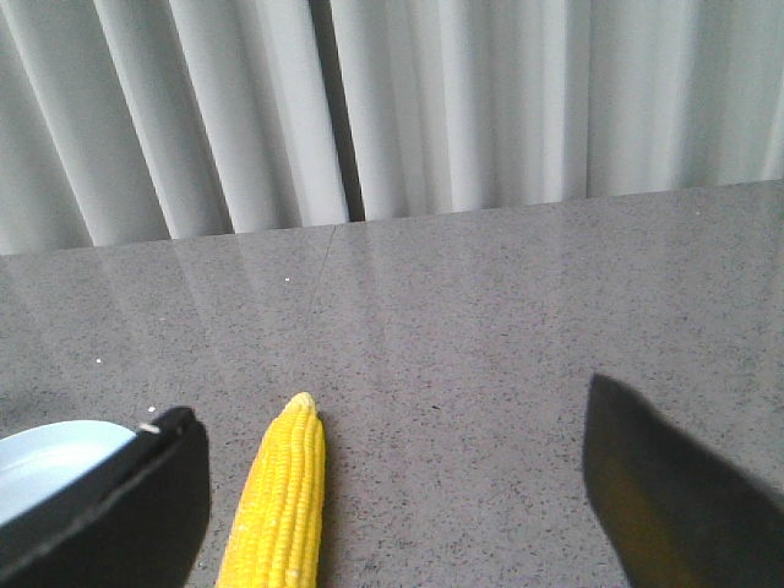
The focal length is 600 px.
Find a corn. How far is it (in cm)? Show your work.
Location: (276, 532)
Edge pixels: (244, 488), (322, 496)
Apparent size = √((322 − 244)² + (496 − 488)²) = 78 px
Actual size ≈ 4.5 cm
Depth = focal length × actual size ÷ apparent size = 600 × 4.5 ÷ 78 = 34.6 cm
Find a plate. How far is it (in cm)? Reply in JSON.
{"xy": [42, 458], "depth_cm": 45.2}
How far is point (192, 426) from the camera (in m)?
0.106
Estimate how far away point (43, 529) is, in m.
0.074
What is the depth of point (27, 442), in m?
0.456
